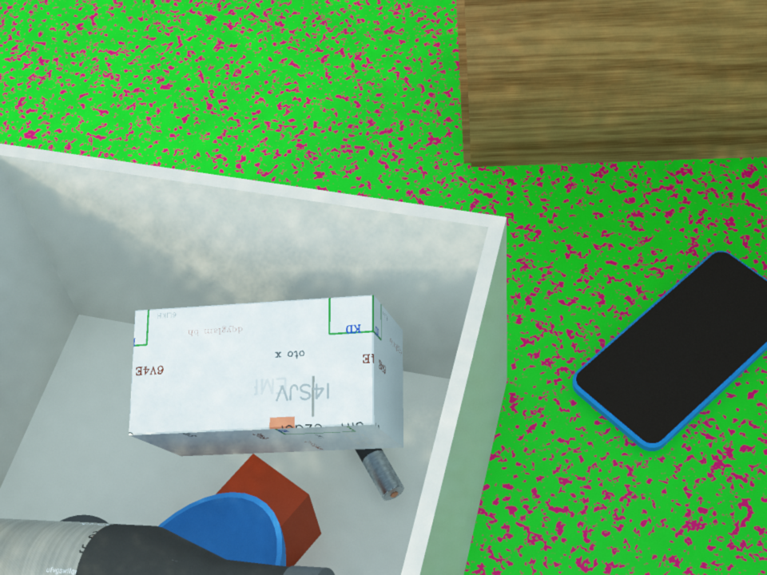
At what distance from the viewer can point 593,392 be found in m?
0.765

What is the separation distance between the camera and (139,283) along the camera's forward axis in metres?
0.781

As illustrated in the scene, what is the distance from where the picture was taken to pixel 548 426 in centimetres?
76.4

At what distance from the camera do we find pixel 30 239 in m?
0.756

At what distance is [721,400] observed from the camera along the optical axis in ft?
2.505

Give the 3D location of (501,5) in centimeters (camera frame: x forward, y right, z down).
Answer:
(75.7, 7.2, -17.3)

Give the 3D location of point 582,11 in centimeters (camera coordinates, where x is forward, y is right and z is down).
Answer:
(75.9, 12.2, -16.9)

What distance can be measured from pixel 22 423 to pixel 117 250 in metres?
0.131

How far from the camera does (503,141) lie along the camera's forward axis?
861 mm

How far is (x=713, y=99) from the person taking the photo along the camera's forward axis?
82.1cm

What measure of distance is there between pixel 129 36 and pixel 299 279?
14.18 inches

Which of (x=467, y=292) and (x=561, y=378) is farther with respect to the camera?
(x=561, y=378)

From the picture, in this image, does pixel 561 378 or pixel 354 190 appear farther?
pixel 354 190

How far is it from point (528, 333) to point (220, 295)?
0.656 feet

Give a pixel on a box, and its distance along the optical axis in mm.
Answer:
(268, 377), 635 mm

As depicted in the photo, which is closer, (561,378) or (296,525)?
(296,525)

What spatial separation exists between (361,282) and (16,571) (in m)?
0.247

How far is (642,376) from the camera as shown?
2.520 ft
